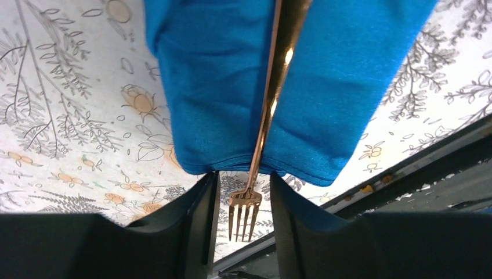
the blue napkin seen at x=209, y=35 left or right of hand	Left
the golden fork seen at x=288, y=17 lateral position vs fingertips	Right by 0.6 in
